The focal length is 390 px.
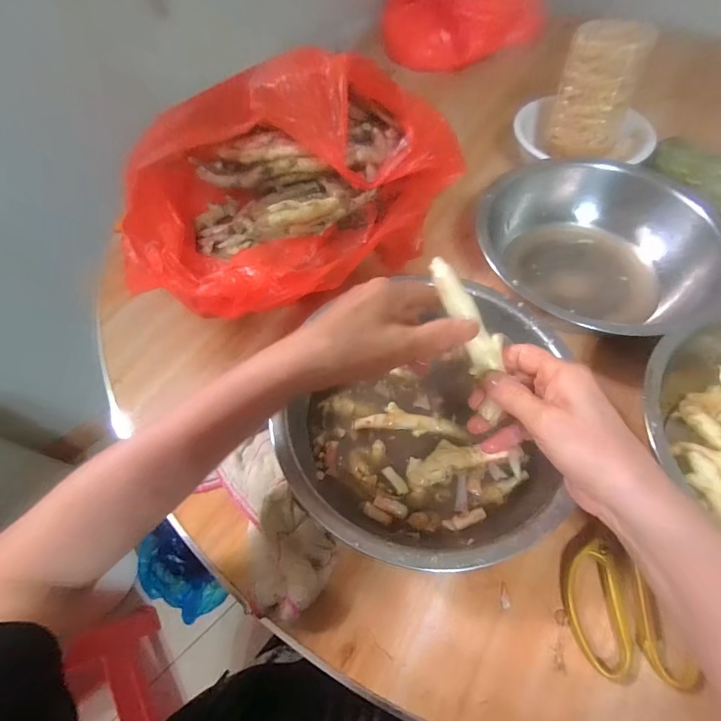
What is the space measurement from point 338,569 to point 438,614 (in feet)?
0.30

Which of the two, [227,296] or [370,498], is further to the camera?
[227,296]

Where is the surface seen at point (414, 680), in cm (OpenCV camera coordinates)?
(4.4, 25.9, 31.2)

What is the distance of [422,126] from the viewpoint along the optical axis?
0.46 metres

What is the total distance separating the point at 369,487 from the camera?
35.7cm

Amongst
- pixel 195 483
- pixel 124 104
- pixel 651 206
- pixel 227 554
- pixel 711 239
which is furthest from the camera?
pixel 124 104

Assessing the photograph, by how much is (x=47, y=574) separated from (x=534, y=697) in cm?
36.0

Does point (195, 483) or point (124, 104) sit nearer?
point (195, 483)

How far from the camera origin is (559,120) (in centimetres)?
55.8

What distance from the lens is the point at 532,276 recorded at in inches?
19.56

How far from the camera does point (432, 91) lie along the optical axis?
72.8 centimetres

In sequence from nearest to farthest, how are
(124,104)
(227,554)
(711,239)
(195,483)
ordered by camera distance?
(195,483)
(227,554)
(711,239)
(124,104)

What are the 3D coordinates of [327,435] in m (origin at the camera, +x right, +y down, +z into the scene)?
(-0.032, 0.074, 0.383)

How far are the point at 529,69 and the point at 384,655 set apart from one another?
97.3cm

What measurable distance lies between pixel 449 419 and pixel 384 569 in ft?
0.49

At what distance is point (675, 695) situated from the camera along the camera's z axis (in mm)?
300

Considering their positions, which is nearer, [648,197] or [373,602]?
[373,602]

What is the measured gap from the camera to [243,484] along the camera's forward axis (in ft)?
1.25

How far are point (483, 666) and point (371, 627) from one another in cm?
9.3

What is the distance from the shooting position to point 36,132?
583 millimetres

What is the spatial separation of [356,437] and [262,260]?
214 millimetres

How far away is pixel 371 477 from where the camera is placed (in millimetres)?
361

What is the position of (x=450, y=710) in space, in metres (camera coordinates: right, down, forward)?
(0.070, 0.272, 0.301)
